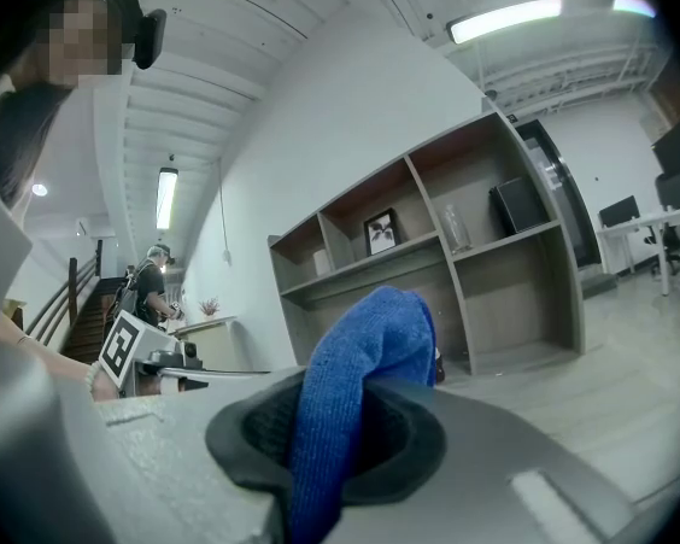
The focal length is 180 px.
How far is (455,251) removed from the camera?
0.415 m

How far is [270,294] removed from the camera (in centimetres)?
106.8

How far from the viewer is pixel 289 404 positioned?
0.073 metres

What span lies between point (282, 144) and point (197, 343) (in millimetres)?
1320

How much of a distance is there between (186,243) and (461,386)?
4.126 meters

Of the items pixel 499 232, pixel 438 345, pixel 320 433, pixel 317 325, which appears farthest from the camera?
pixel 317 325

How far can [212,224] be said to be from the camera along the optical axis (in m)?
1.722

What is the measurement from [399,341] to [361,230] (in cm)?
56.6

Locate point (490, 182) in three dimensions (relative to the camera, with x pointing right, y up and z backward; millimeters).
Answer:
(398, 240, -381)

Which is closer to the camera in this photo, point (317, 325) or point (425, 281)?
point (425, 281)

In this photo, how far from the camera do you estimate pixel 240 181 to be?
126.9 centimetres

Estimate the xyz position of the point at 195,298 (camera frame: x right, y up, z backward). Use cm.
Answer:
(-241.5, -42.5, -254.2)

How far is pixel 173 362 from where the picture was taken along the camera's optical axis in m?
0.134

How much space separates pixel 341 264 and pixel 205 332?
40.28 inches

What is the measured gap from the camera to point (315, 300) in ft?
2.549

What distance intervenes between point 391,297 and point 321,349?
47 millimetres

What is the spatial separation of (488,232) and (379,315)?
49.8 centimetres

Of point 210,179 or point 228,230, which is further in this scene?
point 210,179

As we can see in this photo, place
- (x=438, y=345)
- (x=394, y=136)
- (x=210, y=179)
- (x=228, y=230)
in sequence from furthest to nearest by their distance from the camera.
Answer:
1. (x=210, y=179)
2. (x=228, y=230)
3. (x=394, y=136)
4. (x=438, y=345)

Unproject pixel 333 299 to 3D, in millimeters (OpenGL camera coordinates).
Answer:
(-26, -111, -720)

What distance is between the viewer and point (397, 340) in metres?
0.091

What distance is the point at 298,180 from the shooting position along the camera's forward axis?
847mm

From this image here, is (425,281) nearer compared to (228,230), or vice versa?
(425,281)
